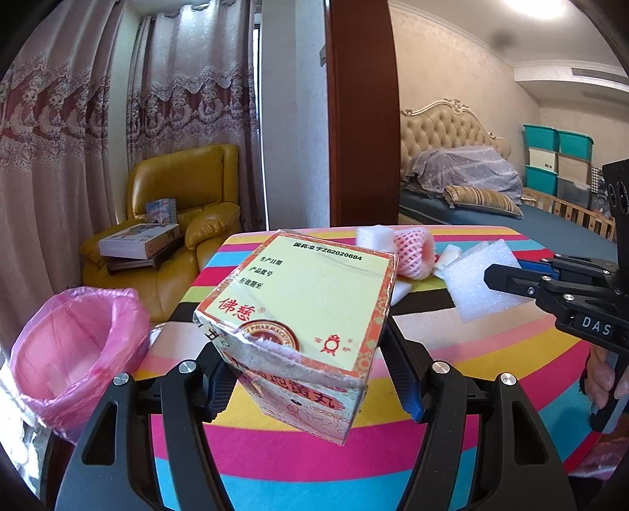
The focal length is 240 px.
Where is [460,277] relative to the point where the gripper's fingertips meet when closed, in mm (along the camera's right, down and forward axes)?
(109, -21, 30)

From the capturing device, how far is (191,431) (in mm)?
42

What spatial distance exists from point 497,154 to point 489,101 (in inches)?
40.17

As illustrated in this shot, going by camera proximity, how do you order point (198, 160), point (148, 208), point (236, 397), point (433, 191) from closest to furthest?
point (236, 397)
point (148, 208)
point (198, 160)
point (433, 191)

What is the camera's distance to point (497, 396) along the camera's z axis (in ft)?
0.18

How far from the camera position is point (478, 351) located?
0.20m

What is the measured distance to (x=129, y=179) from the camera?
1284 millimetres

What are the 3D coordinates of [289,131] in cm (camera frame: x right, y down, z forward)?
(-18.3, -85.4, 144.3)

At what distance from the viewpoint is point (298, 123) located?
137.5cm

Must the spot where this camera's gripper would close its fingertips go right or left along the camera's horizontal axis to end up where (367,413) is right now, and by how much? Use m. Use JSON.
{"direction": "right", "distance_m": 0.039}

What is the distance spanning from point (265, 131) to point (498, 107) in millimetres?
2838

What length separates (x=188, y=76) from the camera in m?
1.25

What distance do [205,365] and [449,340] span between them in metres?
0.24

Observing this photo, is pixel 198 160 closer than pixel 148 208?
No

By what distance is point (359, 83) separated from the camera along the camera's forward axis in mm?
685

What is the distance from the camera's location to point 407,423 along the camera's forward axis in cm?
14.3

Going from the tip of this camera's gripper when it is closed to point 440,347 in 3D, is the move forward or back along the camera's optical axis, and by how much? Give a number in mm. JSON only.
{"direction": "forward", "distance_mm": 79}

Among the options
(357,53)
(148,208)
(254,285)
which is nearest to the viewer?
(254,285)

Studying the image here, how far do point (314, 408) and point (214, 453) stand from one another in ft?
0.41

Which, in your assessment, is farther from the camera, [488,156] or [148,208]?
[488,156]

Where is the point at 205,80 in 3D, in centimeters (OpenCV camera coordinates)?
(-83.6, -134.6, 130.3)

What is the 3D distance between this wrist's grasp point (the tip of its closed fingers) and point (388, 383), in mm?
106

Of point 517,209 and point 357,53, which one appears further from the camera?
point 517,209

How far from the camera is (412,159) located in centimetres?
176.9

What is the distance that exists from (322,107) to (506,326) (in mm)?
927

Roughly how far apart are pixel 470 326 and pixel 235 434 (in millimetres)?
261

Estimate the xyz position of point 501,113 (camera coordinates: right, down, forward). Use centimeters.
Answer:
(231.2, -183.2, 194.5)
